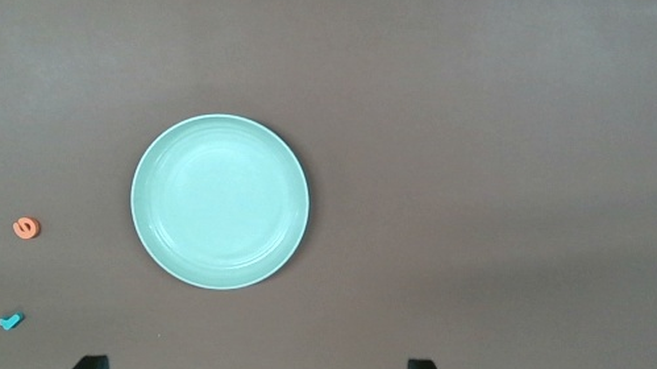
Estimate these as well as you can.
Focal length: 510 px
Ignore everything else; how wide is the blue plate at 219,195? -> 19.8 cm, roughly.
